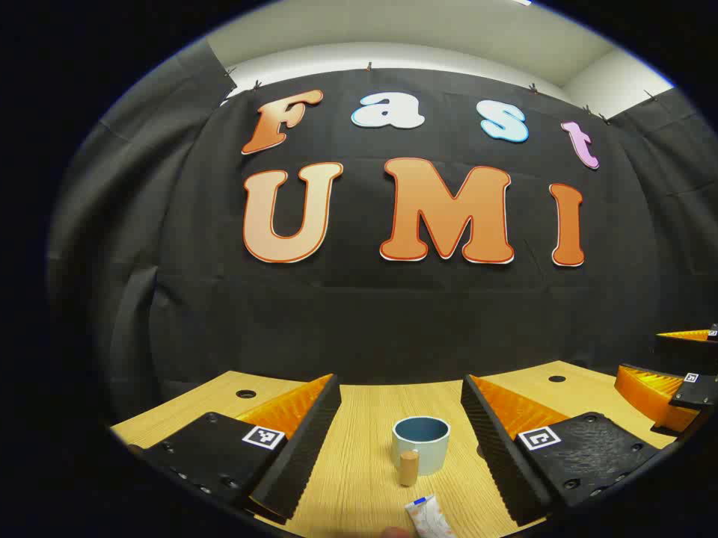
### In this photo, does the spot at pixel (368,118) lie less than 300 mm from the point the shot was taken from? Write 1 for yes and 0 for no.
0

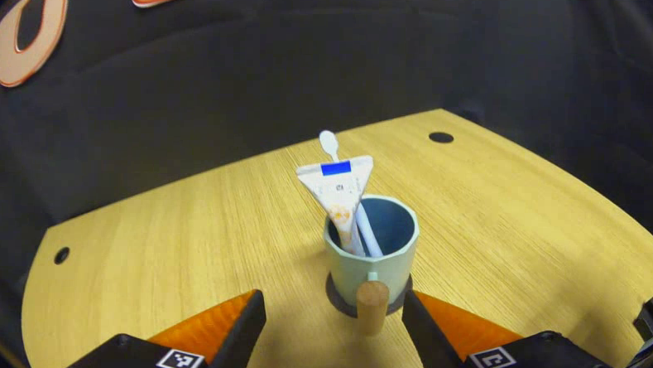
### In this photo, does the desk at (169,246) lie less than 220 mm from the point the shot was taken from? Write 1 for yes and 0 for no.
0

